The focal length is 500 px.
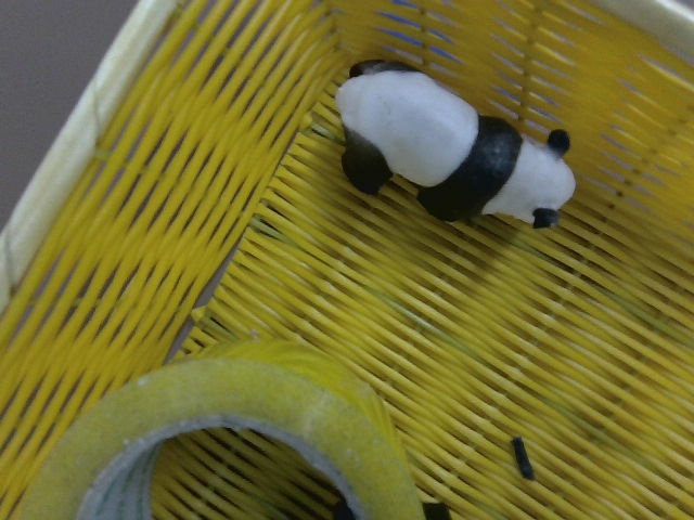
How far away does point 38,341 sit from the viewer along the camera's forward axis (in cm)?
15.6

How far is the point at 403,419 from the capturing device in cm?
20.0

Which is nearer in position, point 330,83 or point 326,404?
point 326,404

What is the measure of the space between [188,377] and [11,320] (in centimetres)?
5.6

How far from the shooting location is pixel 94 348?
0.587 ft

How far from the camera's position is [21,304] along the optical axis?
0.143 meters

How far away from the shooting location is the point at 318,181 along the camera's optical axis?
0.210 meters

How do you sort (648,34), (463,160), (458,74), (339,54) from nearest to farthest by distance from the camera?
(648,34) → (463,160) → (458,74) → (339,54)

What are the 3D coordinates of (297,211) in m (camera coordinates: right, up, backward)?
(-0.021, 0.020, -0.210)

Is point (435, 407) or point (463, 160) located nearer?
point (463, 160)

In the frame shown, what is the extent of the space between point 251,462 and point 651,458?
0.158 metres

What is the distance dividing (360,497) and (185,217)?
0.114 metres

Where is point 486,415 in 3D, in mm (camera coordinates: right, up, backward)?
(55, -63, -199)

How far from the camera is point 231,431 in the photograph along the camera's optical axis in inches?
8.12

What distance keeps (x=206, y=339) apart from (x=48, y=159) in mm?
100

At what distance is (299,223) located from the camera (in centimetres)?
21.0

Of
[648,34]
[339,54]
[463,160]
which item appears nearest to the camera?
[648,34]

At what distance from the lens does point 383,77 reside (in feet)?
0.540

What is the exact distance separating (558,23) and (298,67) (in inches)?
3.73

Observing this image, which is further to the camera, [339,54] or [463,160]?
[339,54]

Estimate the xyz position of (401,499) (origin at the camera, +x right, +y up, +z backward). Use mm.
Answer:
(15, -68, -141)

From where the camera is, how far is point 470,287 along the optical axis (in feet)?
0.666

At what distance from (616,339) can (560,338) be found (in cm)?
2.2
